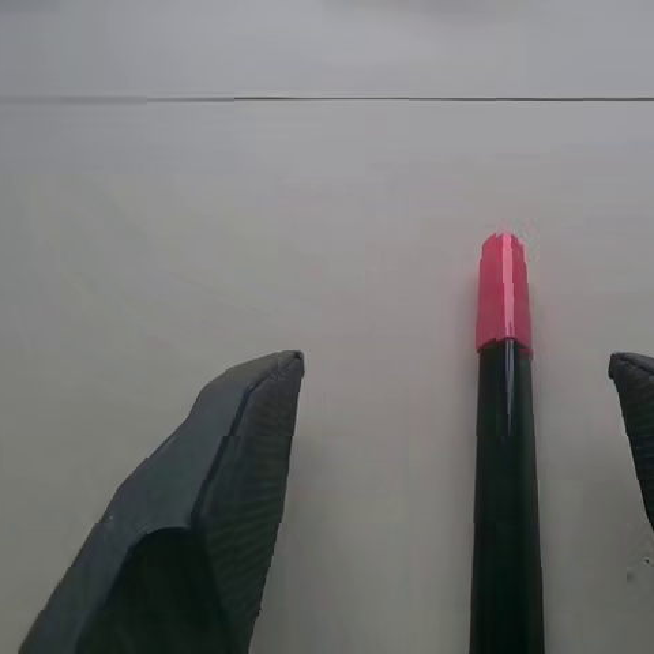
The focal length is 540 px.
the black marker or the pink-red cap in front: black marker
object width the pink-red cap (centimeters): 1
